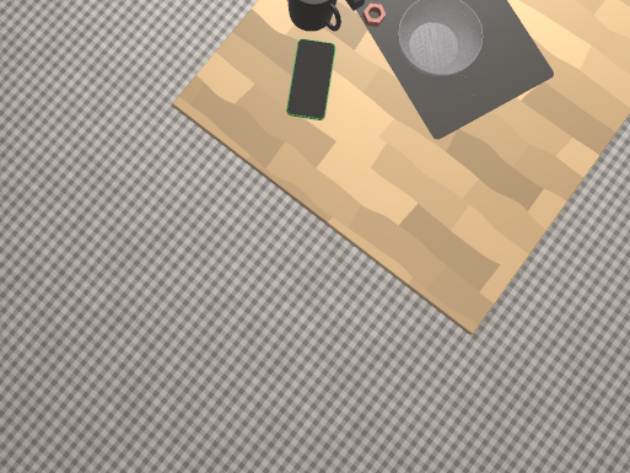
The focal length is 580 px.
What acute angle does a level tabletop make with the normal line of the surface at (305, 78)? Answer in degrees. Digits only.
90
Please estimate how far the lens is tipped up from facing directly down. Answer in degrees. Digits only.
5
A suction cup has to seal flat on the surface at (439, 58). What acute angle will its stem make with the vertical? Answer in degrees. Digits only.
0
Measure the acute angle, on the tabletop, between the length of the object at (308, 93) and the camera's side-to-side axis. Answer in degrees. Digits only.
81
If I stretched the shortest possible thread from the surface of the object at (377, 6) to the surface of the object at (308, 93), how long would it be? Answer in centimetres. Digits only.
8
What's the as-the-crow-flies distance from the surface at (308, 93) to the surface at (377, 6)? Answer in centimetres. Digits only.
22
